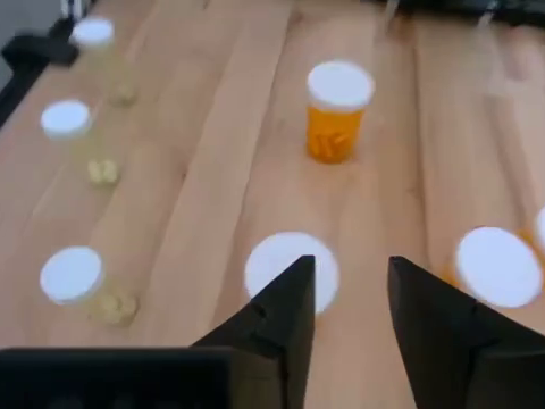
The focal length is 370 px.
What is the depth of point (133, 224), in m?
0.252
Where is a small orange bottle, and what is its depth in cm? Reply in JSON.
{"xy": [340, 81], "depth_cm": 25.1}
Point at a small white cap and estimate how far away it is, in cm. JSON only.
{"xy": [496, 261], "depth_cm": 19.1}
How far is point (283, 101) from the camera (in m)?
0.327
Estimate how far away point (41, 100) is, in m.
0.300
